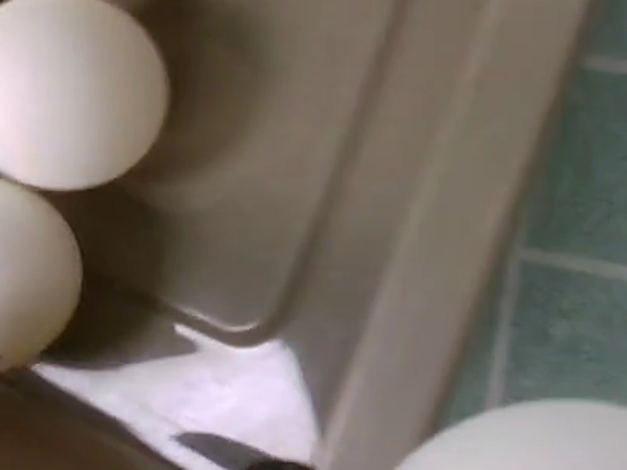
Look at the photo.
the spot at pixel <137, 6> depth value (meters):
0.314
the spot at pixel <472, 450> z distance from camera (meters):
0.106
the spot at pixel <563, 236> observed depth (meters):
0.272
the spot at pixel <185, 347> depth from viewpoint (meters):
0.304
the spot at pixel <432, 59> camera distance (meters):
0.284
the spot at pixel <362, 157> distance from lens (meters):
0.289
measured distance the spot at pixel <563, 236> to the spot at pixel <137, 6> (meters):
0.109
